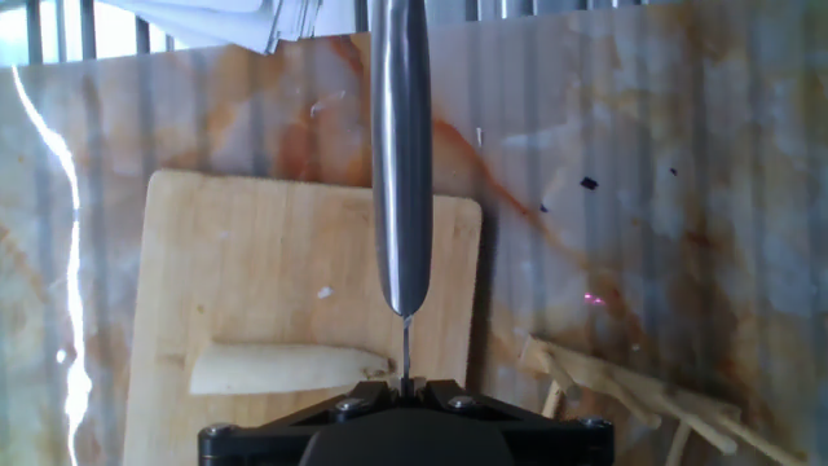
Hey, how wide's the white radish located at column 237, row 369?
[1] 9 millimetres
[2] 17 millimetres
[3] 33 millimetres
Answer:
[3]
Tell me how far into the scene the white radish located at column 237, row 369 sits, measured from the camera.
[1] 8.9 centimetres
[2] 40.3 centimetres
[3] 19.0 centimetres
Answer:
[2]
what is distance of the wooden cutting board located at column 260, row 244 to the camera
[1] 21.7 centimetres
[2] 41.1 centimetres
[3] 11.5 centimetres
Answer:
[2]
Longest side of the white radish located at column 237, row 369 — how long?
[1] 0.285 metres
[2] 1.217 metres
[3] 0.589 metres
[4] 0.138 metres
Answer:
[4]
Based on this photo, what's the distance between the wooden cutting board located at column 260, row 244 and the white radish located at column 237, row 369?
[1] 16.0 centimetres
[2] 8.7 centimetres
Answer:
[2]
